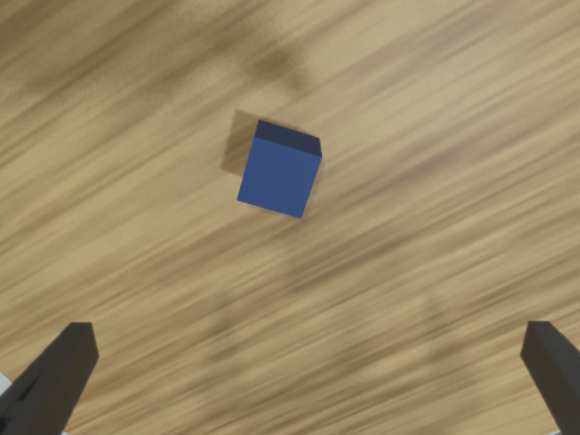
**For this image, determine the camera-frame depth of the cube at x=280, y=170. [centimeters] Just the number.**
20

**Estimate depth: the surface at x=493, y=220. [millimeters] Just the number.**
239

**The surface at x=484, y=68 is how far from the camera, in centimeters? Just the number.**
21

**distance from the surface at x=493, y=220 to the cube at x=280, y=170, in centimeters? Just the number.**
10

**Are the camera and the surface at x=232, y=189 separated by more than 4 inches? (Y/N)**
Y.

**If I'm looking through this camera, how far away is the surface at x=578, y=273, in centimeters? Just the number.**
25

